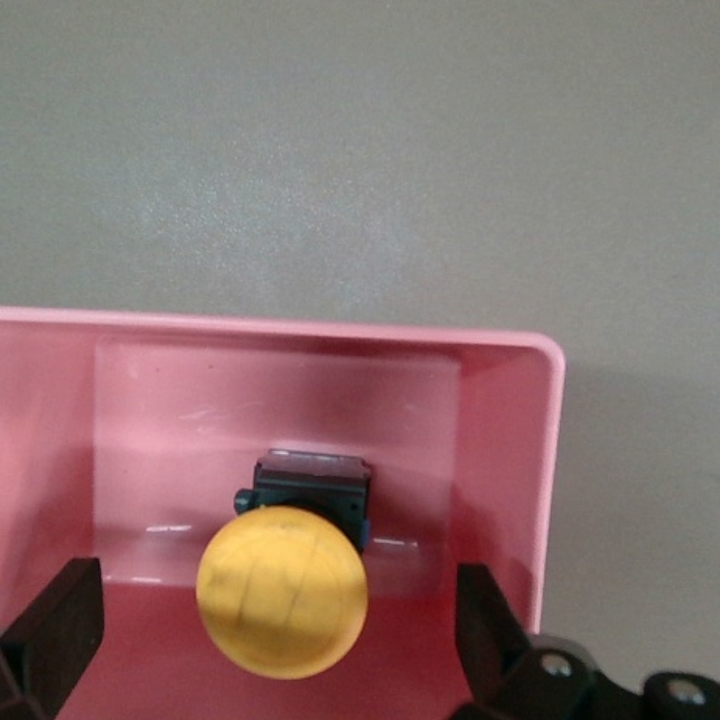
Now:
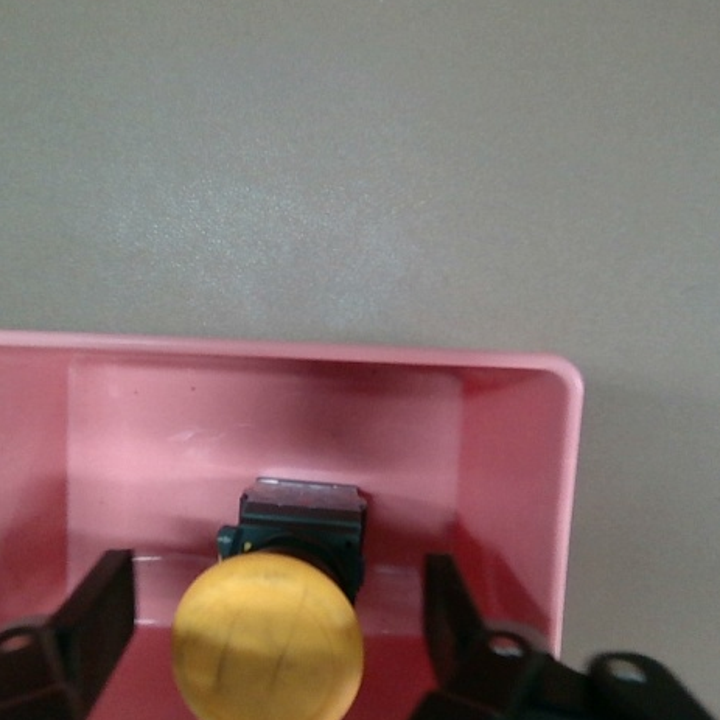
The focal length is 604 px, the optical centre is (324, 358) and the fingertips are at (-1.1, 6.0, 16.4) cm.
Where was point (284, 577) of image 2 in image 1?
[298, 526]
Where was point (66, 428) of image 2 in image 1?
[93, 403]
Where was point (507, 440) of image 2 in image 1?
[499, 414]
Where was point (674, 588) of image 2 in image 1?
[653, 554]
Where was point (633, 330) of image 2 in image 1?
[619, 315]
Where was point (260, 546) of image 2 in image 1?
[274, 505]
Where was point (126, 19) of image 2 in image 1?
[150, 22]
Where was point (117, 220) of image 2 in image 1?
[141, 209]
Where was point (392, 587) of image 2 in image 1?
[395, 553]
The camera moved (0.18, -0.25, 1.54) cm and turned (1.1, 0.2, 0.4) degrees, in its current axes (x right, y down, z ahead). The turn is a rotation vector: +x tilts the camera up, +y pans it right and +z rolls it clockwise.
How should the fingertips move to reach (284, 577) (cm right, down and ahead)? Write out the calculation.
In image 1: (298, 526)
Lens distortion: small
Corrected for the turn = (298, 526) rotated by (-1.1, -0.2, -0.4) degrees = (297, 539)
Shift in y = 539 − 577 = -38 px
Pixels from centre = 539 − 358 = 181 px
Depth = (focal length × move down − pixels from centre × move ahead) ÷ shift = (604 × (-0.25) − 181 × 1.54) ÷ (-38) = (-151 − 278.74) ÷ (-38) = -429.74 ÷ (-38) = 11.3 cm
Right of the camera = (x − centre x) × depth ÷ focal length = (284 − 324) × 11.3 ÷ 604 = -0.7 cm
Down from the camera = (y − centre y) × depth ÷ focal length = (577 − 358) × 11.3 ÷ 604 = 4.1 cm
From the fingertips = (right, down, depth) − fingertips = (-0.7, 4.1, 11.3) − (-1.1, 6.0, 16.4) = (0.4, -1.9, -5.1) cm
Is that point where the fingertips would close? no
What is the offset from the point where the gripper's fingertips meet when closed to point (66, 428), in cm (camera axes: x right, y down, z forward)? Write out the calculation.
In image 1: (93, 403)
Lens distortion: small
Corrected for the turn = (93, 403) rotated by (-1.1, -0.2, -0.4) degrees = (91, 416)
Shift in x = 91 − 66 = 25 px
Pixels from centre = 91 − 324 = -233 px
Depth = (focal length × move right − pixels from centre × move ahead) ÷ shift = (604 × 0.18 − (-233) × 1.54) ÷ 25 = (108.72 − (-358.82)) ÷ 25 = 467.54 ÷ 25 = 18.7 cm
Right of the camera = (x − centre x) × depth ÷ focal length = (66 − 324) × 18.7 ÷ 604 = -8.0 cm
Down from the camera = (y − centre y) × depth ÷ focal length = (428 − 358) × 18.7 ÷ 604 = 2.2 cm
From the fingertips = (right, down, depth) − fingertips = (-8.0, 2.2, 18.7) − (-1.1, 6.0, 16.4) = (-6.9, -3.8, 2.3) cm
Is that point where the fingertips would close? no
